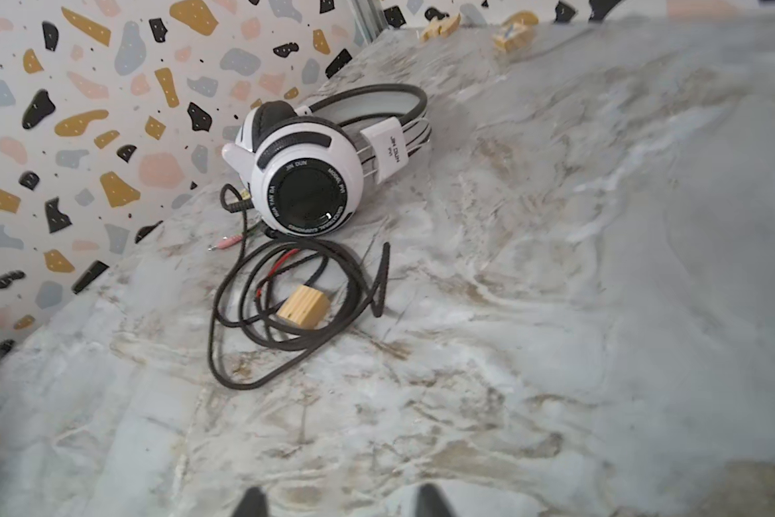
Scanning the photo bottom row first and moving up, which gets encountered earlier, the white headset located at column 306, row 170 or the small wooden block located at column 303, row 306?
A. the small wooden block B. the white headset

A.

Suppose the gripper picks items starting from the bottom of the frame and working up. Which of the small wooden block located at column 303, row 306 or the white headset located at column 306, row 170 does it pick first?
A. the small wooden block B. the white headset

A.

